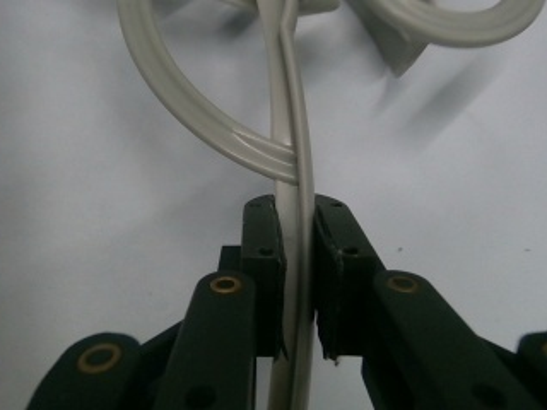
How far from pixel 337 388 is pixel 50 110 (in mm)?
128

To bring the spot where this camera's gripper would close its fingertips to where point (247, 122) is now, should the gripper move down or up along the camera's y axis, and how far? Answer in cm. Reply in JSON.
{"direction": "up", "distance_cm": 3.7}

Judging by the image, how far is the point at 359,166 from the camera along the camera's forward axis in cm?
13.7

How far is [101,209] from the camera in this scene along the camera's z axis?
0.375ft

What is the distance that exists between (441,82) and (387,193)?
56 millimetres

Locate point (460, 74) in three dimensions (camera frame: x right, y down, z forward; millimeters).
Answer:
(77, -54, 157)

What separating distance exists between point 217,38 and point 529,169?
0.132 metres

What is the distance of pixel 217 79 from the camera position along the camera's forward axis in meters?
0.134

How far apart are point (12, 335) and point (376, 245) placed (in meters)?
0.115

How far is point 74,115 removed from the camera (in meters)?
0.120

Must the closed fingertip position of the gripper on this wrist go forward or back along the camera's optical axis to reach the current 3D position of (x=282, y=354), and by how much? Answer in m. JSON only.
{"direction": "back", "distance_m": 0.027}

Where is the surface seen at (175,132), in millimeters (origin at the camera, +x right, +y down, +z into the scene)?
(-34, -25, 126)

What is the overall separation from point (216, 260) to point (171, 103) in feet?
0.174

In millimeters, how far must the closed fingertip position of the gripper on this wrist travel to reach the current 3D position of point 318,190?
24

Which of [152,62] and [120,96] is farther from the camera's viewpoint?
[120,96]

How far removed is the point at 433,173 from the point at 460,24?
55mm

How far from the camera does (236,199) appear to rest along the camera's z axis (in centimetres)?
12.4

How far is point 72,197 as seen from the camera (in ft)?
0.372

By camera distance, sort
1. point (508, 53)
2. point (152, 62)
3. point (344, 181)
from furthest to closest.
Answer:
point (508, 53) → point (344, 181) → point (152, 62)

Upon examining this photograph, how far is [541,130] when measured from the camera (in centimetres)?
15.7

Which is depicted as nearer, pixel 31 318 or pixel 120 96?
pixel 31 318

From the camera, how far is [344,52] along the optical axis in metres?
0.148

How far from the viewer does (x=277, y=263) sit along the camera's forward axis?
0.254ft

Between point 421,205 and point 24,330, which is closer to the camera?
point 24,330

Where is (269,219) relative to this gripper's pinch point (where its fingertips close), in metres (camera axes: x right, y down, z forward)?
(-0.005, -0.004, -0.023)

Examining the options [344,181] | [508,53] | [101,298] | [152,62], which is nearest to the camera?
[152,62]

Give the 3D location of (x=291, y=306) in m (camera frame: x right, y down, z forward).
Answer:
(0.004, 0.024, 0.089)
